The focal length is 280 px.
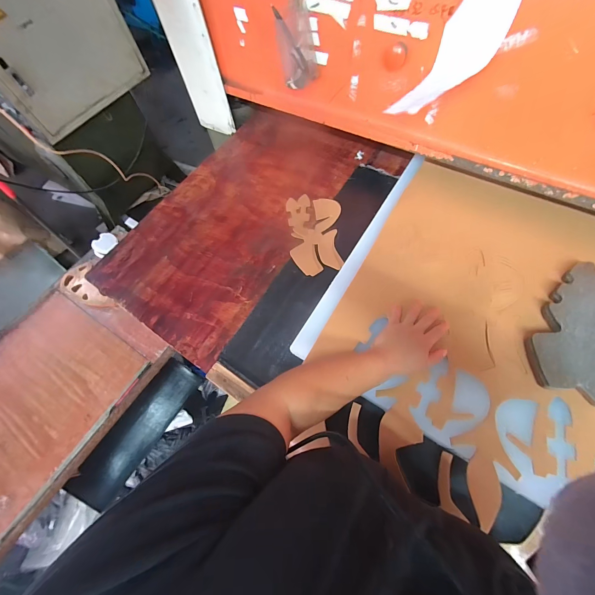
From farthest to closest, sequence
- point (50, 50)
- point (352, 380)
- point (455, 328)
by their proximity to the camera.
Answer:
point (50, 50) → point (455, 328) → point (352, 380)

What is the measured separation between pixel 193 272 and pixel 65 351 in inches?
20.72

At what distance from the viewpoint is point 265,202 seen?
70.8 centimetres

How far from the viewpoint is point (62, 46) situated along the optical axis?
3.503 ft

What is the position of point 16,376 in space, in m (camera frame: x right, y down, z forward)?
(-0.799, 0.225, 0.794)

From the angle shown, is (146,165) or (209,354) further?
(146,165)

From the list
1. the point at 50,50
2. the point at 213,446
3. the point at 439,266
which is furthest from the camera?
the point at 50,50

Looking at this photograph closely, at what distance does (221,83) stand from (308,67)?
0.31 meters

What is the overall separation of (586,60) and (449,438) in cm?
56.3

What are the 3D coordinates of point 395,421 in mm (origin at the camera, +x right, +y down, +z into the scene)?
(145, 184, 414)

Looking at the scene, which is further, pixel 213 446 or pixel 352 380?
pixel 352 380

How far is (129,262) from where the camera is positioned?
66.9 cm

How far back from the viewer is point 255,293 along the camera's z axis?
60.1 centimetres

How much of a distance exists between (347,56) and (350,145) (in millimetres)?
222

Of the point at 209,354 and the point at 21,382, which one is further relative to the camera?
the point at 21,382

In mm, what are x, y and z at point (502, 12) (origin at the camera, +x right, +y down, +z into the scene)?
(283, -394, 386)

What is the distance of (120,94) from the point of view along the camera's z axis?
1.32 meters

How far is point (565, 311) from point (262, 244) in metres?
0.57

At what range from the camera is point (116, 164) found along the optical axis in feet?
5.06

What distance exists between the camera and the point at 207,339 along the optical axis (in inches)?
22.45

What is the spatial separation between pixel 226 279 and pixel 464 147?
55.2cm

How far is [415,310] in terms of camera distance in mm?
493

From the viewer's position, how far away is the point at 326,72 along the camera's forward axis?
596 mm
